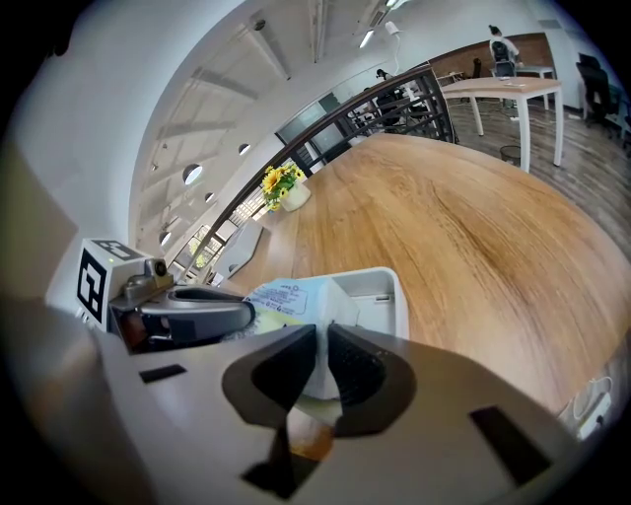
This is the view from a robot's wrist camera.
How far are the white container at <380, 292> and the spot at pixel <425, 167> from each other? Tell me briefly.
Estimated: 0.287 meters.
